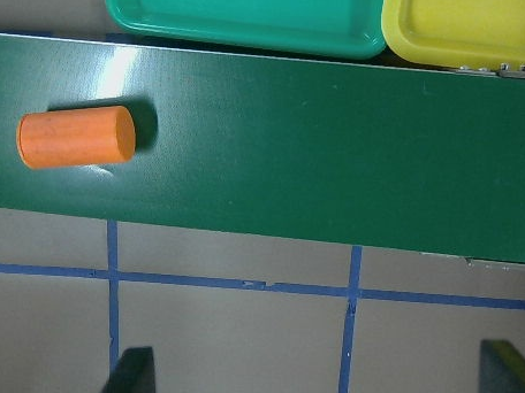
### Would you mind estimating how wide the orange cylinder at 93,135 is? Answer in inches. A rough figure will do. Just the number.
2

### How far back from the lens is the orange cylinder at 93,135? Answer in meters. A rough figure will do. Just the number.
0.42

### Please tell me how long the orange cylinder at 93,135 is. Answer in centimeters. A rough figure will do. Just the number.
9

